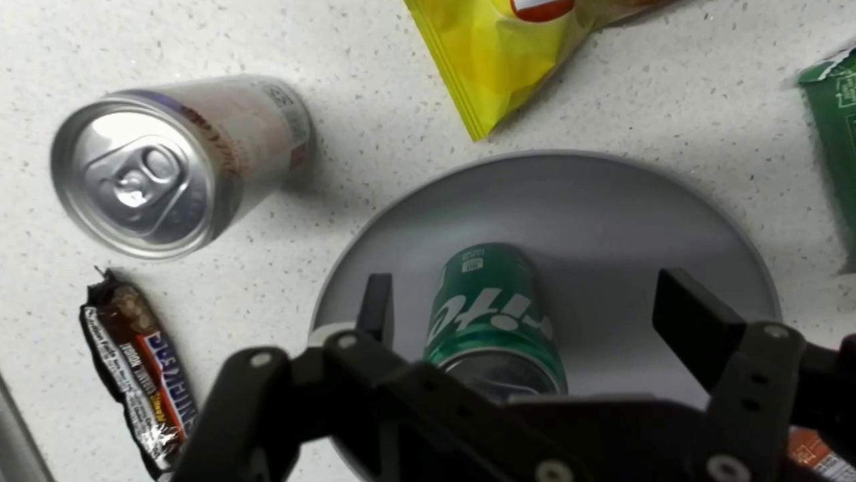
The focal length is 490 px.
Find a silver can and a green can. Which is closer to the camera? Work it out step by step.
Silver can: pixel (181, 164), depth ~ 15.3 cm
Green can: pixel (495, 322), depth ~ 18.2 cm
Compare the depths: 15.3 < 18.2
Closer: silver can
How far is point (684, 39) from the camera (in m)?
0.229
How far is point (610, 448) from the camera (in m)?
0.081
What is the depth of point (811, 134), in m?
0.242
